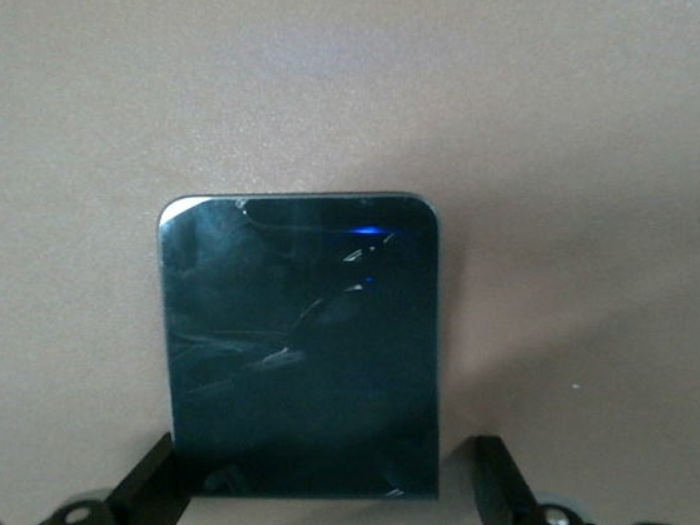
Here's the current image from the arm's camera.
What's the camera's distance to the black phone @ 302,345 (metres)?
0.128m from the camera.
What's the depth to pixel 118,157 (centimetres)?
14.5cm, roughly.
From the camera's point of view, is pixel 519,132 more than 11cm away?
yep
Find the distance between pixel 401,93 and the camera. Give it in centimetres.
About 13.6cm.
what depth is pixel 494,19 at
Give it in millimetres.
Close to 132mm.
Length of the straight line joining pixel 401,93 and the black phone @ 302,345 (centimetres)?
Close to 7.5cm.
